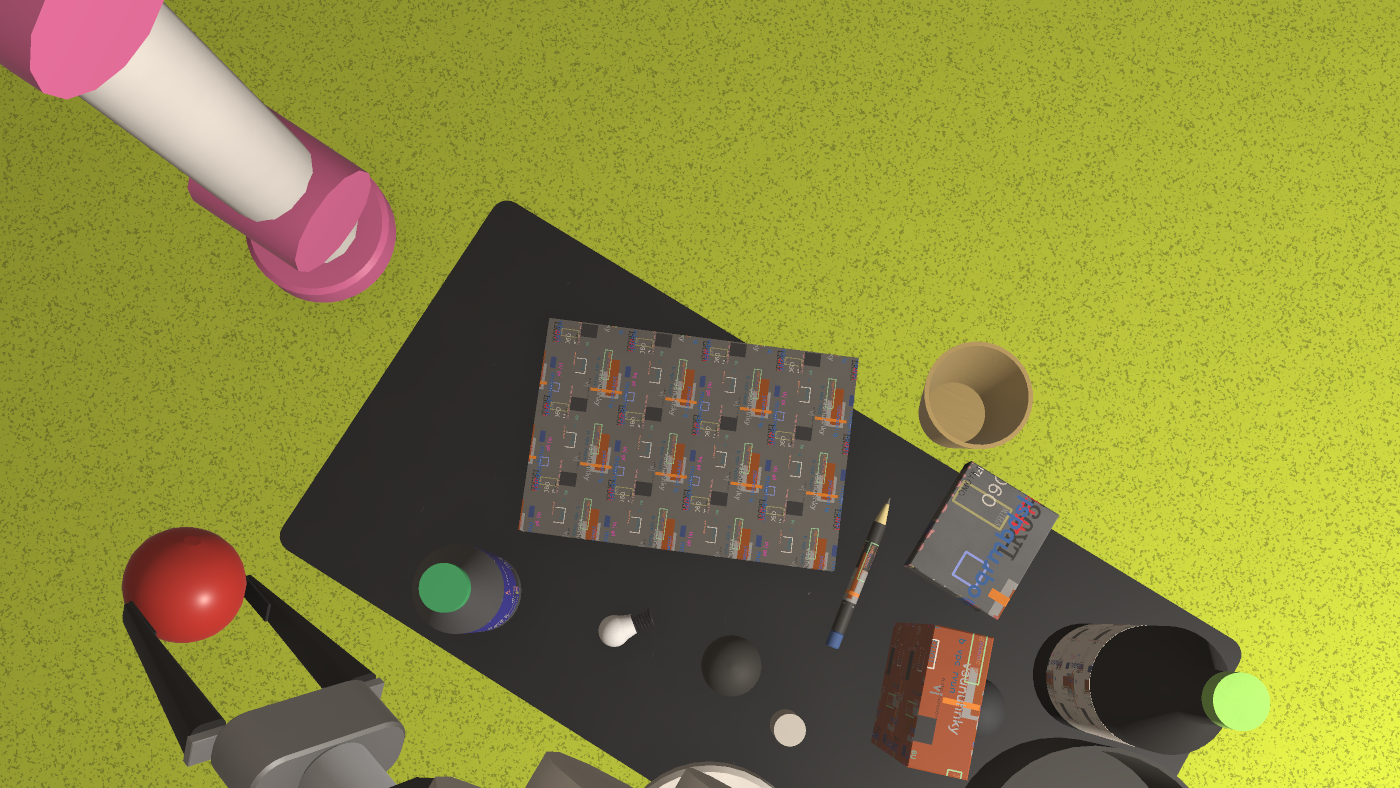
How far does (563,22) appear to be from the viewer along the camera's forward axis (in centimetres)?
113.4

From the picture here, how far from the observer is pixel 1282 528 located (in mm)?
1084

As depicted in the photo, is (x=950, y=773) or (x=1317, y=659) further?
(x=1317, y=659)

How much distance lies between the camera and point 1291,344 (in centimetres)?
110.4

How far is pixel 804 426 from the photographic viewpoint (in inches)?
42.27

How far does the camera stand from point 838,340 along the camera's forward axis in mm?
1100

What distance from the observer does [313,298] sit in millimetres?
1081

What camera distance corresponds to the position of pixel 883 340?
3.611ft

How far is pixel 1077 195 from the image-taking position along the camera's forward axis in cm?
111.9

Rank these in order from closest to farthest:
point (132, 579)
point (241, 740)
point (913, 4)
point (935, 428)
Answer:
point (241, 740) < point (132, 579) < point (935, 428) < point (913, 4)

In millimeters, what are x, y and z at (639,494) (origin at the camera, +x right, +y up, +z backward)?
(-44, -73, -1065)

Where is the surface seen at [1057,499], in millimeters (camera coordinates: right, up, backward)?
(264, -78, -1085)

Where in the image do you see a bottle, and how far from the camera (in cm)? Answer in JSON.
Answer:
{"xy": [465, 590], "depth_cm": 89.5}

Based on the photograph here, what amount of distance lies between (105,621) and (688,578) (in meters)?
0.423

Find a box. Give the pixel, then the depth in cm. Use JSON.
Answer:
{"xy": [932, 697], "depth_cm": 89.2}

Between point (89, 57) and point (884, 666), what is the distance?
2.239 ft

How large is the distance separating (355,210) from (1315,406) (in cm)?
71.4

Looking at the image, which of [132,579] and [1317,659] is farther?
[1317,659]

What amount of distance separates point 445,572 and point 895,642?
0.334 meters
